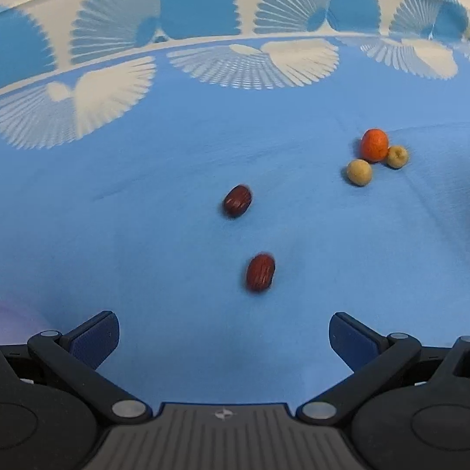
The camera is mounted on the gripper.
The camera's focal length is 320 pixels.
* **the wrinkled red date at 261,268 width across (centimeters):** 2
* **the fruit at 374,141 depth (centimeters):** 31
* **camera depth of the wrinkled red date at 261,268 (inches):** 10
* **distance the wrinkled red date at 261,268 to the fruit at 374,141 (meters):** 0.19
